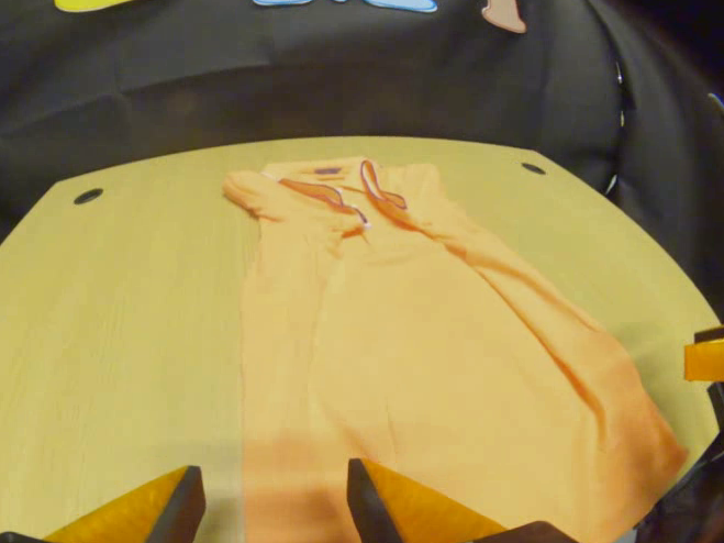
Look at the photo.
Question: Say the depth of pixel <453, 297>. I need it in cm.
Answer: 28.5 cm.

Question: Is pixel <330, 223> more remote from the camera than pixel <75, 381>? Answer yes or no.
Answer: Yes.

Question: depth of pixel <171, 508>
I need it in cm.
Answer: 7.6 cm.

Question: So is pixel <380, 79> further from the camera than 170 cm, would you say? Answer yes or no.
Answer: No.

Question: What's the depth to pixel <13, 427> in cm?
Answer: 13.0 cm.

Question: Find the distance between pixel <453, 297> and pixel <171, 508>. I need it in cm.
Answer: 25.6 cm.

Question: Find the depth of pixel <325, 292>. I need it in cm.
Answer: 27.7 cm.

